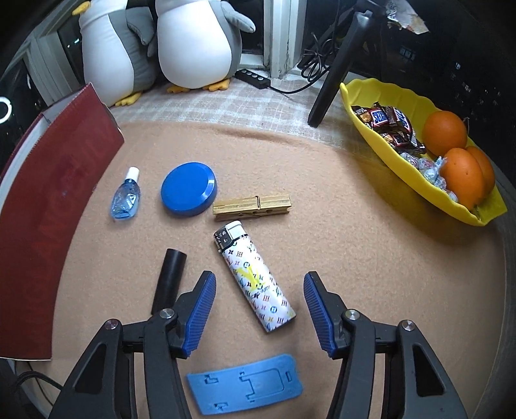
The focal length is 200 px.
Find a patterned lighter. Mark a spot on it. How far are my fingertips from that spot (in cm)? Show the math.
Where the fingertips would meet: at (260, 278), depth ~ 12.9 cm
Patterned lighter: at (260, 288), depth ~ 12.8 cm
Ahead = object depth - fingertip depth = 12.8 - 12.9 = -0.1 cm
Right of the fingertips ~ 0.0 cm
Down from the fingertips ~ 0.7 cm
Straight-line distance = sqrt(ahead**2 + right**2 + down**2) = sqrt((-0.1)**2 + 0.0**2 + 0.7**2) = 0.7 cm
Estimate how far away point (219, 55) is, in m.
0.192
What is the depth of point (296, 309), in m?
0.132
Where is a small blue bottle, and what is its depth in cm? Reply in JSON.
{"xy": [126, 199], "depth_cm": 15.4}
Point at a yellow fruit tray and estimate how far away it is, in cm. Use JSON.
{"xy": [359, 92], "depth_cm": 18.4}
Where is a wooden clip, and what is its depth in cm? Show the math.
Location: (257, 205)
Opposite edges: (213, 212), (290, 201)
Size in pixels = sqrt((290 - 213)**2 + (212 - 201)**2) = 78 px
Physical size ~ 6.0 cm
Depth = focal length * physical size / size in pixels = 200 * 6.0 / 78 = 15.4 cm
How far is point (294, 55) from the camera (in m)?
0.231
